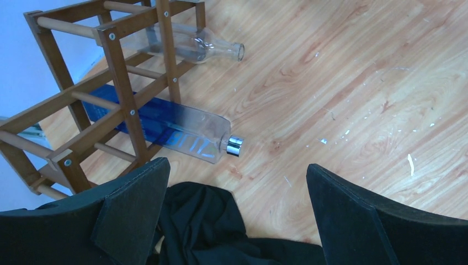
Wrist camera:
Compare the bottle near (197, 44) and the rack near (62, 172): which one is closer to the gripper's fingertips? The rack.
State which side of the image the black cloth near (200, 223) should be moved toward to align with the gripper. Right.
With respect to the picture, does the black cloth near (200, 223) head down or up to reach the rack near (62, 172)? Up.
Toward the black cloth near (200, 223): does the rack near (62, 172) go closer to the camera or farther from the camera? Farther.
